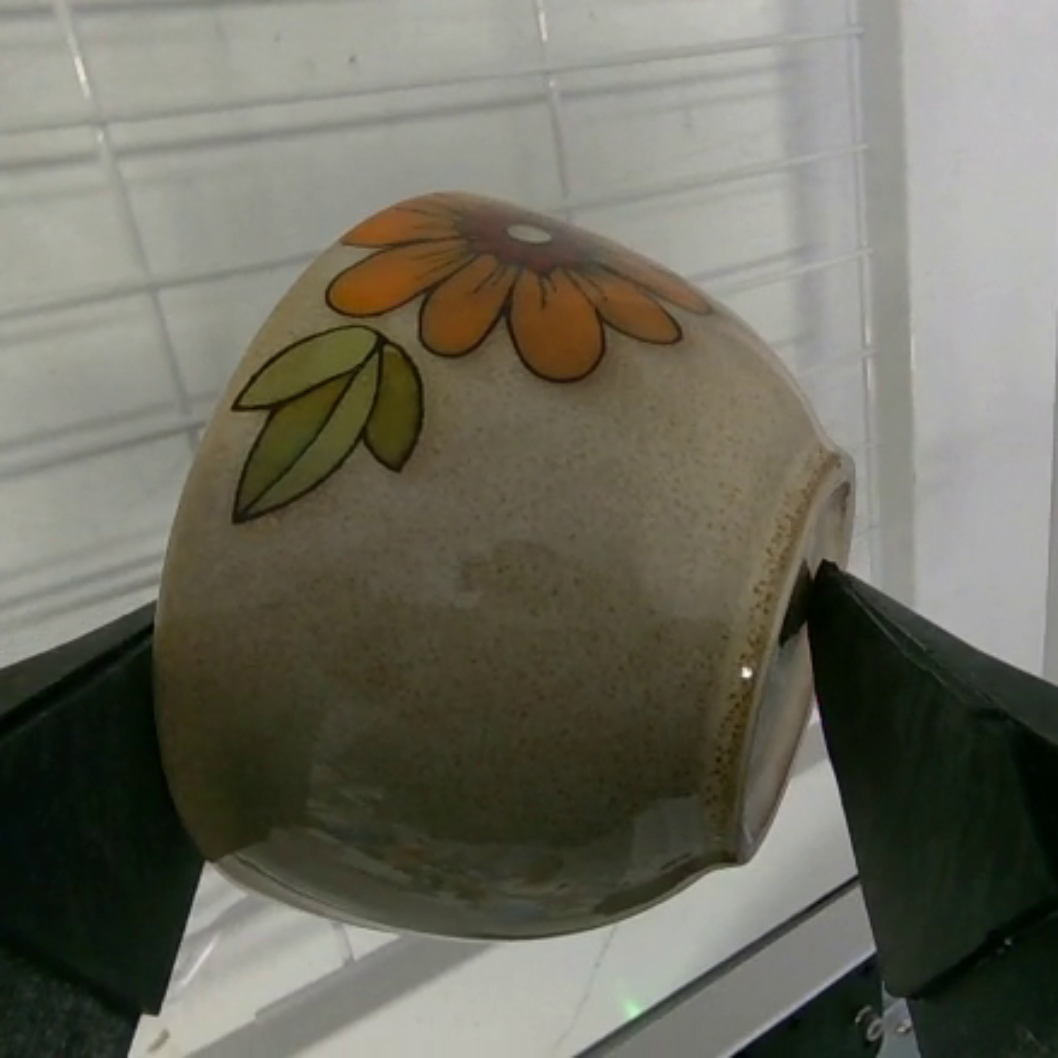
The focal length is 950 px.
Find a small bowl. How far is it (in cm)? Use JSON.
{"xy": [500, 504], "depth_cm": 10.3}
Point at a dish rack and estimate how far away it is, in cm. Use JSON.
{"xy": [379, 119], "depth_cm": 21.6}
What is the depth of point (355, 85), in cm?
21.1
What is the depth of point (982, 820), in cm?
8.8
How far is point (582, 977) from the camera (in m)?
0.319
